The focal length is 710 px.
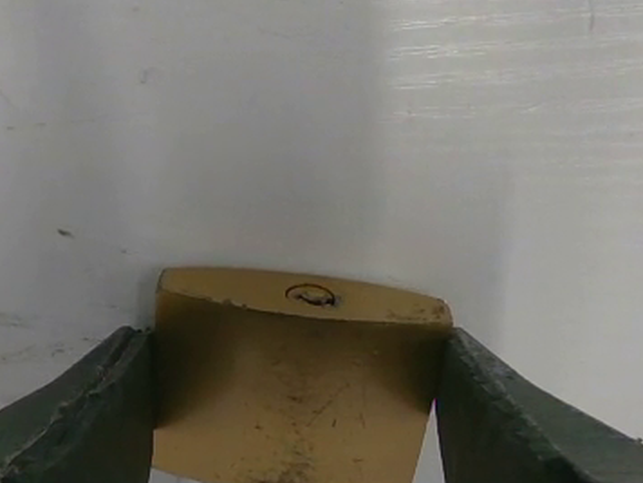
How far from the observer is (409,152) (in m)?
0.132

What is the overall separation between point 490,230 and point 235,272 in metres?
0.050

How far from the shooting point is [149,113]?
0.128 meters

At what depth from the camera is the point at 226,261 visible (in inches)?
5.55

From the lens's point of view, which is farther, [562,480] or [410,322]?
[410,322]

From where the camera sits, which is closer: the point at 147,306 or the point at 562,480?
the point at 562,480

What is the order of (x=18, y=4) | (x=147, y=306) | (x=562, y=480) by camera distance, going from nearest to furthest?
(x=562, y=480)
(x=18, y=4)
(x=147, y=306)

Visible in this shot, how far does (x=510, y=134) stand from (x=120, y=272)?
0.080 metres

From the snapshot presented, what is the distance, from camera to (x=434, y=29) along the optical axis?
4.84 inches

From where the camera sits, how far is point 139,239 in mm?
139

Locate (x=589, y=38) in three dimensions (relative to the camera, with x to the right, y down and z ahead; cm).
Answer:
(4.6, -3.5, 12.4)

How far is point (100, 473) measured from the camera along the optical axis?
0.097 meters

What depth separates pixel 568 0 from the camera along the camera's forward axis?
12.1 cm

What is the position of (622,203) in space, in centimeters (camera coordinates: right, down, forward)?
(5.8, -0.7, 13.7)

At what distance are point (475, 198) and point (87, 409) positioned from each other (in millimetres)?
80

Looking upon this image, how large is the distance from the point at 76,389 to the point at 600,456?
0.072 meters

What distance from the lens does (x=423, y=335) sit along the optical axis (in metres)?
0.134

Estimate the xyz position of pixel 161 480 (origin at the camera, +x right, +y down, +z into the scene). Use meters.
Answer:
(-0.038, 0.057, 0.165)

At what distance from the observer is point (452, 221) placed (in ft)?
0.453

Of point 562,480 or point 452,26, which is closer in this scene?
point 562,480

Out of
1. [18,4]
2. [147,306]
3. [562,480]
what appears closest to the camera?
[562,480]

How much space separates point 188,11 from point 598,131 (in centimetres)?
7.6
